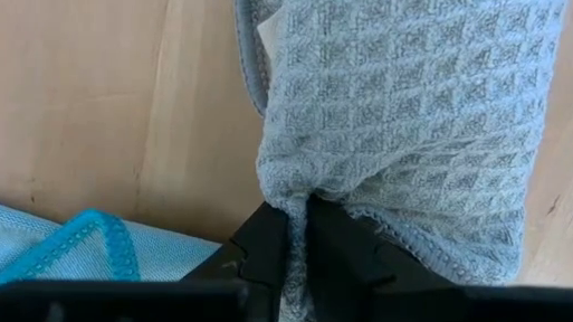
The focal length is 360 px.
[INFO] the grey towel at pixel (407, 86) offset from fingertips: 0.024 m to the right; 0.040 m up; 0.013 m back
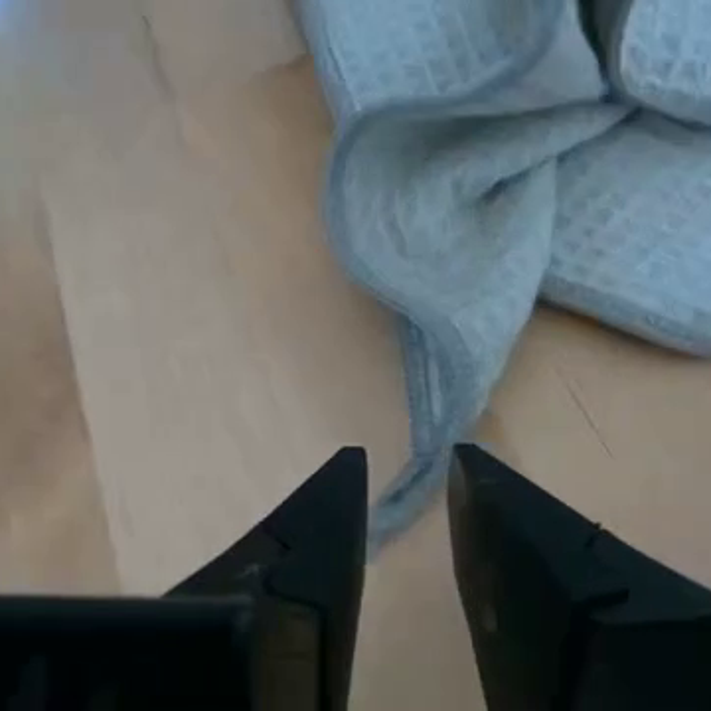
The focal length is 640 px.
[INFO] the light blue towel at pixel (682, 166) offset from fingertips: 0.073 m to the right; 0.047 m up; 0.070 m forward
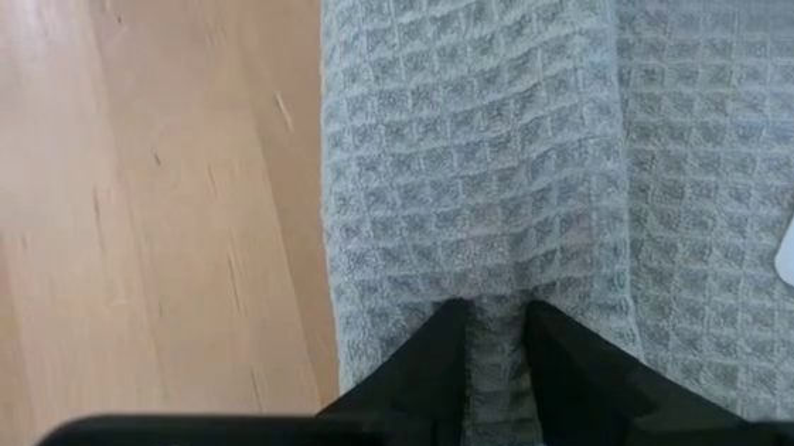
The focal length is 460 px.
[INFO] the grey towel at pixel (535, 118) offset from fingertips: 0.009 m to the right; 0.048 m up; 0.012 m forward
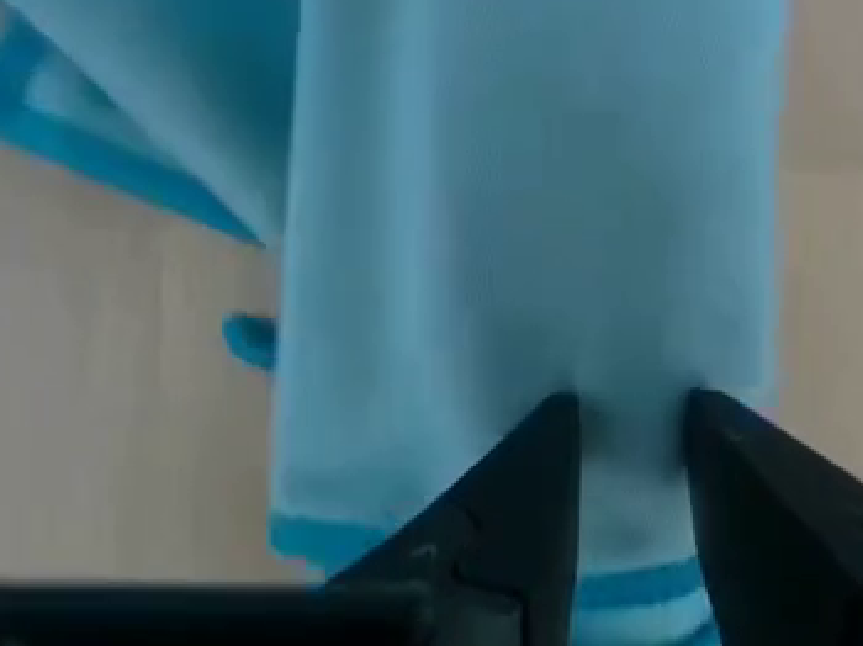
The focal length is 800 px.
[INFO] the light blue towel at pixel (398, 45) offset from fingertips: 0.032 m to the left; 0.049 m up; 0.023 m forward
